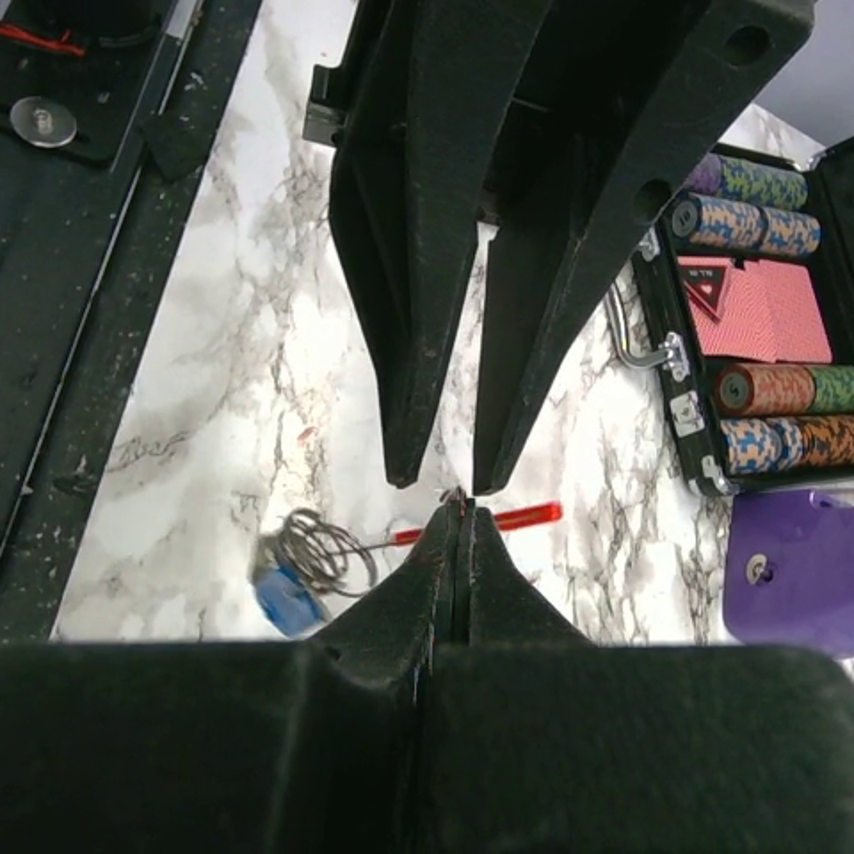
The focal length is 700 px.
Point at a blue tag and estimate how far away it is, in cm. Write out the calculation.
Pixel: (285, 600)
Edges: (269, 618), (306, 590)
Size in pixels = sqrt((306 - 269)**2 + (618 - 590)**2) = 46 px
Physical size ~ 2.2 cm
Depth = focal length * physical size / size in pixels = 700 * 2.2 / 46 = 33.5 cm
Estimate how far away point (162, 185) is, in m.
0.409
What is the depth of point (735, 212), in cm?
55.6
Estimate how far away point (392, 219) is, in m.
0.160
